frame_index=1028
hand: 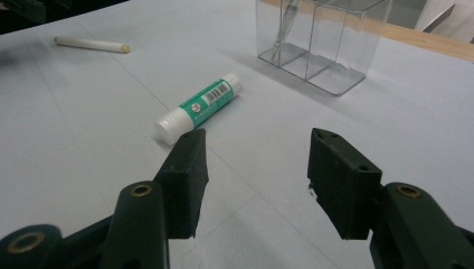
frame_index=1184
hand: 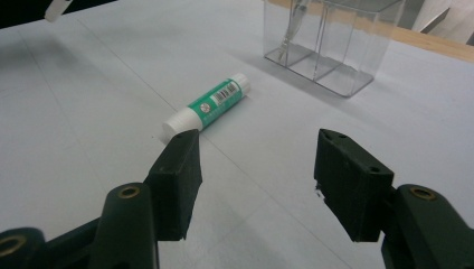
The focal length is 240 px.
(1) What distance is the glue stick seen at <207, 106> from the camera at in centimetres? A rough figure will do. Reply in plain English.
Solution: The picture puts the glue stick seen at <207, 106> at a depth of 22cm.
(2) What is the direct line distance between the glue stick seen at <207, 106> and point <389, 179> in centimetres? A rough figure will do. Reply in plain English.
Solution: The segment joining the glue stick seen at <207, 106> and point <389, 179> has a length of 17cm.
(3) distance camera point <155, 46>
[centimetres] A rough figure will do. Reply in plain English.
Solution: The distance between the camera and point <155, 46> comes out to 36cm.
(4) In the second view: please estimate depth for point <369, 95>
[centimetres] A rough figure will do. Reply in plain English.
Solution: Point <369, 95> lies at roughly 25cm from the camera.
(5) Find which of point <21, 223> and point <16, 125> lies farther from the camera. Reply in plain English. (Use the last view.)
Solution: When point <21, 223> and point <16, 125> are compared by camera distance, the farther is point <16, 125>.
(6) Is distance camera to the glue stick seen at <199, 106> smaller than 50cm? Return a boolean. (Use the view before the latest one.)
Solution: true
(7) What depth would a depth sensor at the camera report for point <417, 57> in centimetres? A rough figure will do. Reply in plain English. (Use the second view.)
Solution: In camera coordinates, point <417, 57> has a depth of 30cm.
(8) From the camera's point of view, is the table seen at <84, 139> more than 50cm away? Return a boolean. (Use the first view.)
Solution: false
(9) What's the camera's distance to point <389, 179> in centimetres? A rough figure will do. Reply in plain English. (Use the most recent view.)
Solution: From the lens, point <389, 179> is about 7cm away.
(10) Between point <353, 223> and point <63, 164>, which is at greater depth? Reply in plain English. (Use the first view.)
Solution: Comparing point <353, 223> with point <63, 164>, the object at greater depth is point <63, 164>.
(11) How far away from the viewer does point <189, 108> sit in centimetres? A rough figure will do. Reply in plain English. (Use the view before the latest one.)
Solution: Along the camera's viewing axis, point <189, 108> is 22cm out.
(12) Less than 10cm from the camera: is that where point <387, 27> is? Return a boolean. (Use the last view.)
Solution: false
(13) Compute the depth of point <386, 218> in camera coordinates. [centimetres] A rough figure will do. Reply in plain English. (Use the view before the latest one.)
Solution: The picture puts point <386, 218> at a depth of 7cm.
